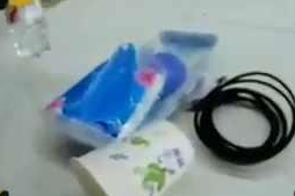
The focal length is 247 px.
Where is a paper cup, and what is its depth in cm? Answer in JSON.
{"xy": [130, 171], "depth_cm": 15.7}
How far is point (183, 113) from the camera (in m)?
0.272
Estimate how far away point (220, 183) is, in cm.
19.7
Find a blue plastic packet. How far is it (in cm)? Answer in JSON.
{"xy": [127, 86], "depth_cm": 27.3}
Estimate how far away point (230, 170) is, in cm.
20.5
